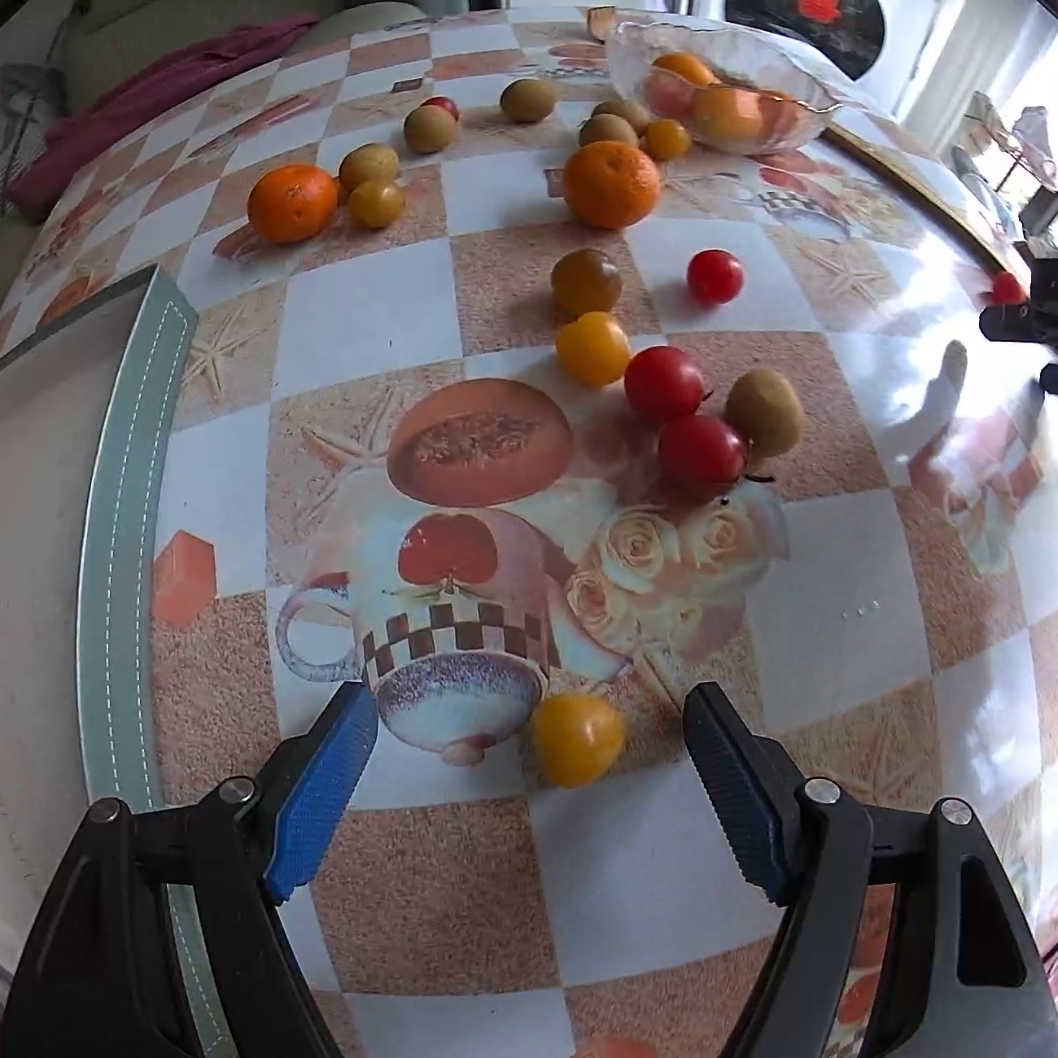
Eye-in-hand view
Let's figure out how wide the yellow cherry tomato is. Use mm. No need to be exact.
21mm

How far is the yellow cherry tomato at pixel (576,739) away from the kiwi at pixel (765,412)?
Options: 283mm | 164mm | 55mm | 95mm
95mm

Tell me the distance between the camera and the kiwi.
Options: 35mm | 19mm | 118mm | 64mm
118mm

